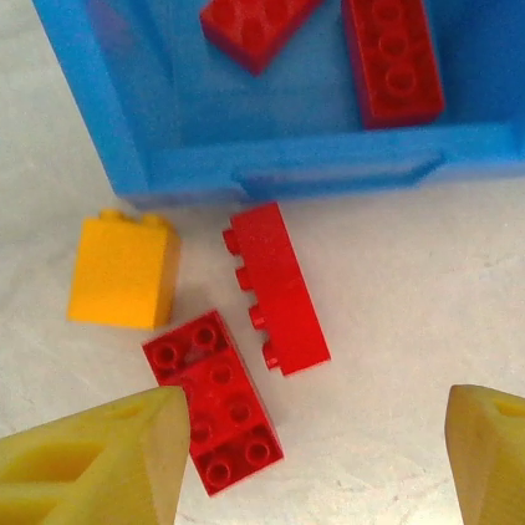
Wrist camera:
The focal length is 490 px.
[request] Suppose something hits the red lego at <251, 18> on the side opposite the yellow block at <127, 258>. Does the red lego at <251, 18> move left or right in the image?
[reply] Left.
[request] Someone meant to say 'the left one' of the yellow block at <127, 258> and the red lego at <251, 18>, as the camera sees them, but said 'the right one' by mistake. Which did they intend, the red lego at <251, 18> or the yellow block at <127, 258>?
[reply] The yellow block.
